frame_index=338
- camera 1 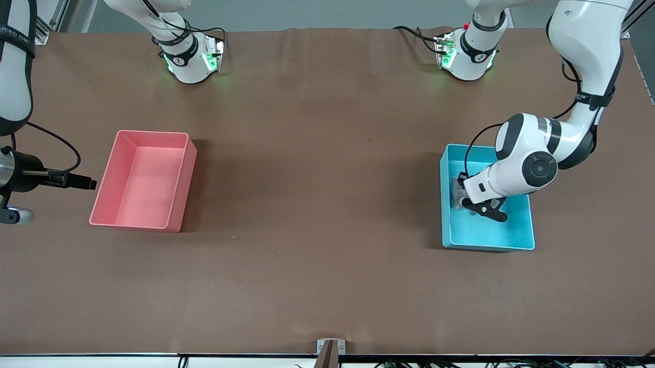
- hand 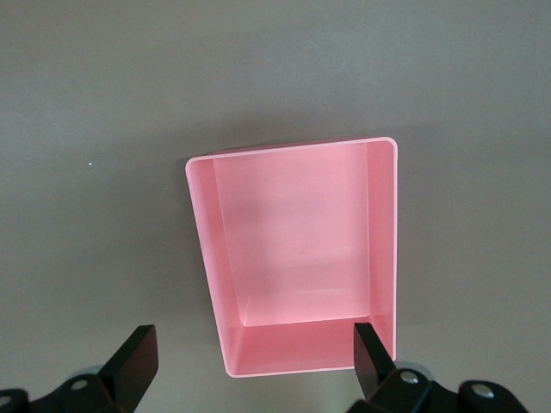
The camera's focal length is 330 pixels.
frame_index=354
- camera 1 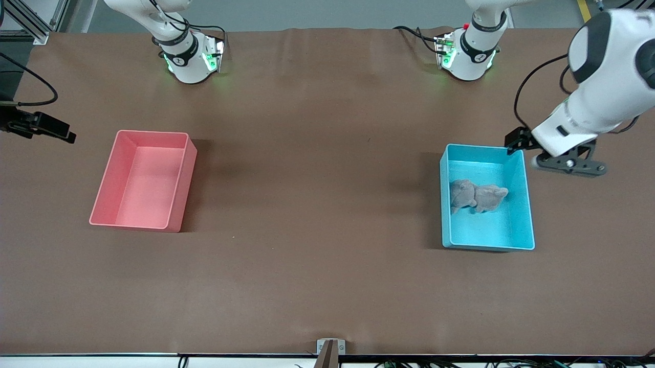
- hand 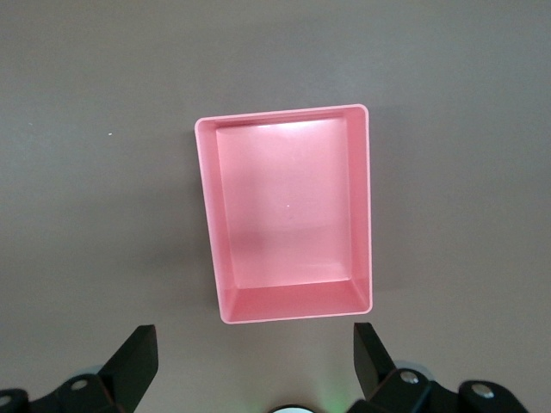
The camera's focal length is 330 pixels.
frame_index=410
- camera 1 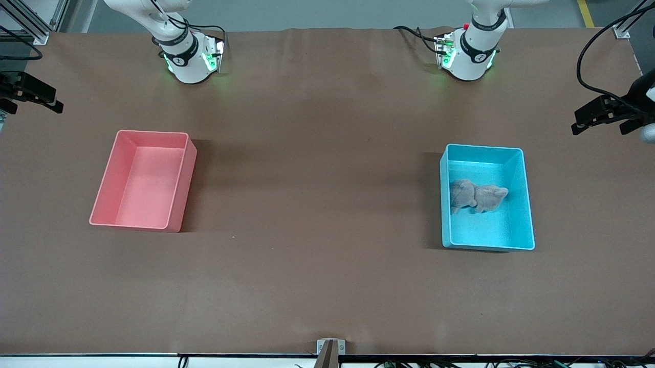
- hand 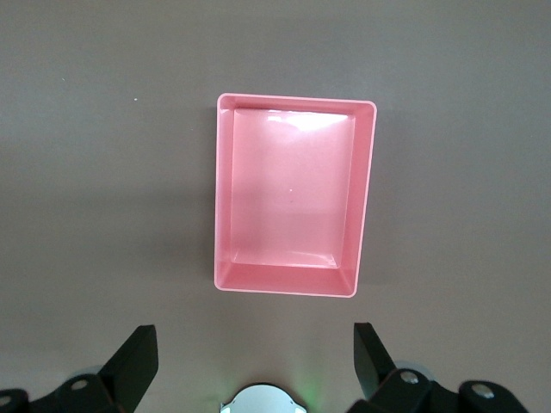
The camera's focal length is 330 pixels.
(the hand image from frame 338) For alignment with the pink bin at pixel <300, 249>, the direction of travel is right.
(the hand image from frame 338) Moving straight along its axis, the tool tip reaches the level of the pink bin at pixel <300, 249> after 0.352 m.
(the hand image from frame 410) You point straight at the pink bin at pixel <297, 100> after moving 0.045 m right and 0.184 m up.
